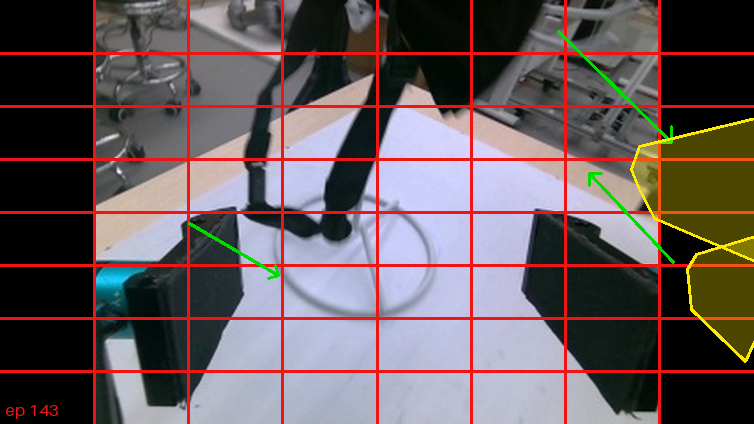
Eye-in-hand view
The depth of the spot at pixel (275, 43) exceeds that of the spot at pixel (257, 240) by 73.3 inches.
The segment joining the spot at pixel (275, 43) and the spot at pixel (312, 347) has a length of 89.1 inches.
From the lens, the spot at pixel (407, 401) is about 9.6 inches away.
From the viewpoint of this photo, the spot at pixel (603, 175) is 21.2 inches away.
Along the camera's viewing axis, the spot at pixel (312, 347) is 10.1 inches out.
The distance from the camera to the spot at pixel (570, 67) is 114.4 inches.
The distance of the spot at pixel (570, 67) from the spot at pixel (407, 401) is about 126.8 inches.
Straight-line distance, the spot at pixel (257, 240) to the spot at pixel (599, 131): 80.0 inches.
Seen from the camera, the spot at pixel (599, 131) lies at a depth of 75.8 inches.
